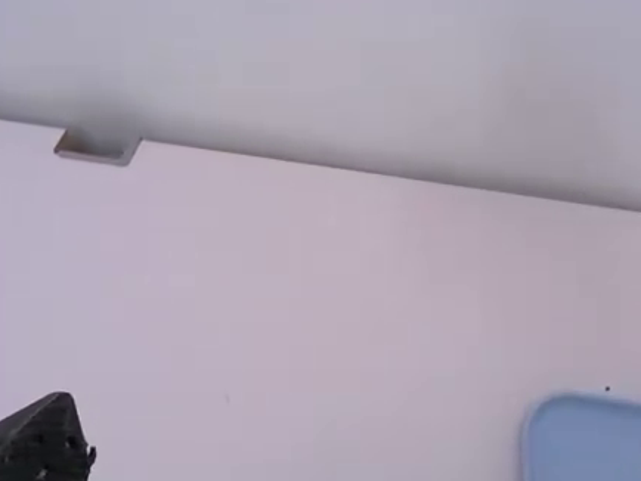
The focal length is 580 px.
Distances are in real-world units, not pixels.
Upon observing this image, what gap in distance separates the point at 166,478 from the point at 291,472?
0.07m

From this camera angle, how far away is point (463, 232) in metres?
0.45

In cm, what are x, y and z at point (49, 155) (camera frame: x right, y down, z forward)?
(-22.1, -7.0, 48.5)

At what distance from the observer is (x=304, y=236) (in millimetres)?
443

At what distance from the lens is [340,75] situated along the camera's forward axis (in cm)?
43.5

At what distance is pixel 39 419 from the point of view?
0.09 meters

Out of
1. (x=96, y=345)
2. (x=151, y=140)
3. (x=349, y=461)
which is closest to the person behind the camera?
(x=349, y=461)

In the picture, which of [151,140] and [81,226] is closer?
[81,226]

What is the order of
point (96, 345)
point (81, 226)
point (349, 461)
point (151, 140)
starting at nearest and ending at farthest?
point (349, 461), point (96, 345), point (81, 226), point (151, 140)

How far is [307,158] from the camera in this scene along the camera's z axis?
511mm

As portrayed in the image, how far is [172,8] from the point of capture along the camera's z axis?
414mm

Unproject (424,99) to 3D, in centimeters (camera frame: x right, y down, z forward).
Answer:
(8.0, -10.9, 43.8)

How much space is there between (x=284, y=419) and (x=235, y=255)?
127 millimetres

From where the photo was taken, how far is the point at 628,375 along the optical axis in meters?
0.38

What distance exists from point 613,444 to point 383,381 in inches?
5.84

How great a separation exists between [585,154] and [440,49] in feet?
0.50

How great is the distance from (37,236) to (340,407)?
0.835 ft

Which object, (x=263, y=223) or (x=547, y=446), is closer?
(x=547, y=446)

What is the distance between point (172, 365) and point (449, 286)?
0.20 m

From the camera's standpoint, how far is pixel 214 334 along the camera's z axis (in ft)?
1.30

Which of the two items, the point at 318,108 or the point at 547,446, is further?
the point at 318,108

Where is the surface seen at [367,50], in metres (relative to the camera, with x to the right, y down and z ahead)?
(0.034, -0.138, 0.413)

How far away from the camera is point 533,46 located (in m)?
0.39
